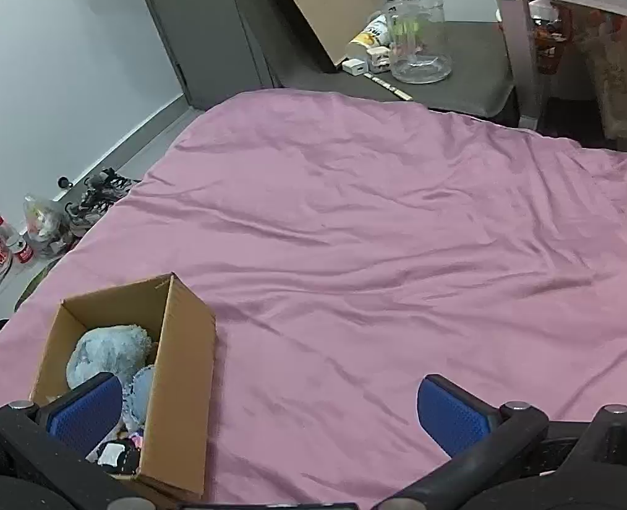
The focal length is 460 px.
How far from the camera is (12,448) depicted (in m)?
0.065

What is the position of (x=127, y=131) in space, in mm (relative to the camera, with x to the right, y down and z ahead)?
(-716, -487, 1654)

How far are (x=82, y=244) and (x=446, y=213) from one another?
0.522 metres

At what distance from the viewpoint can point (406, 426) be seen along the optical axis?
364 mm

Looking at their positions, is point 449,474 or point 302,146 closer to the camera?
point 449,474

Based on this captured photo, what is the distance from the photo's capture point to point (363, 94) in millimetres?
808

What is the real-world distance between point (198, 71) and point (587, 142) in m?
1.432

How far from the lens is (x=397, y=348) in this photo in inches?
16.45

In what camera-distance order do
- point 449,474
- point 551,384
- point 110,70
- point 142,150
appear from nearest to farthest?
point 449,474
point 551,384
point 110,70
point 142,150

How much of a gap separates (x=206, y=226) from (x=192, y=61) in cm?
132.6

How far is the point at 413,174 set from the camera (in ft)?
1.904

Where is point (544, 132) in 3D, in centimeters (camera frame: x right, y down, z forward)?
(50.9, -26.5, 89.6)

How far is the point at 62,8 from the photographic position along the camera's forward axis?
1246 mm

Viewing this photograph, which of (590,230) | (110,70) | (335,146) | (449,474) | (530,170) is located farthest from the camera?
(110,70)

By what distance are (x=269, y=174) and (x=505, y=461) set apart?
599 mm

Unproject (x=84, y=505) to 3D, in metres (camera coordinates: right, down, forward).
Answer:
(-0.031, 0.035, 0.052)

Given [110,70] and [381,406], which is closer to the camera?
[381,406]

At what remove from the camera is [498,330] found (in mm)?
410

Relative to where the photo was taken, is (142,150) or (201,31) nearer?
(201,31)

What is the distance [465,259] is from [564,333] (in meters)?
0.133

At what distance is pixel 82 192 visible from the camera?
142.3 cm

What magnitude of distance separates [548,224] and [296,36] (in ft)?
2.134

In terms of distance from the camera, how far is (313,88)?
2.852 feet
